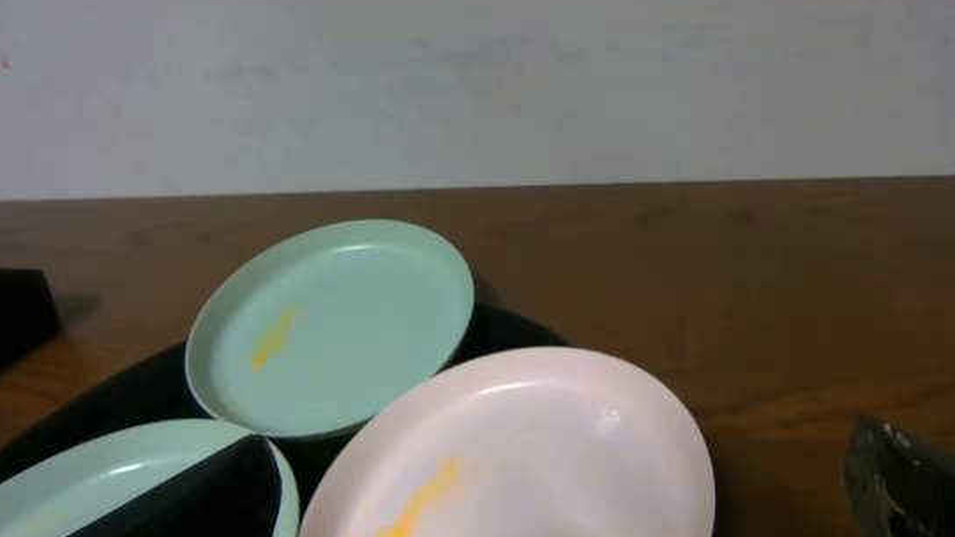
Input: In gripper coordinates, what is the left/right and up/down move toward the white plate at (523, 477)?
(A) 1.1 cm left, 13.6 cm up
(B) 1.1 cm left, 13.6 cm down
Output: B
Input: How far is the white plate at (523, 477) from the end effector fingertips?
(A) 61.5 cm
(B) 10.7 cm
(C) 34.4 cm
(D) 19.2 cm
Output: D
